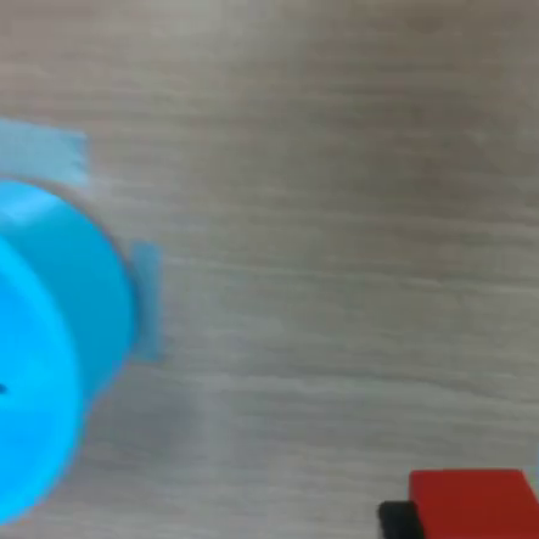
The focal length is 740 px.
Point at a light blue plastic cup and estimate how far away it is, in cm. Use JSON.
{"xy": [27, 406], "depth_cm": 27.6}
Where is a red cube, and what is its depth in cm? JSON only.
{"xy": [509, 538], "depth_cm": 13.9}
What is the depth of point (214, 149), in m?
0.25
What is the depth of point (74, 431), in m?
0.20
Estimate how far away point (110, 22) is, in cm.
23.8
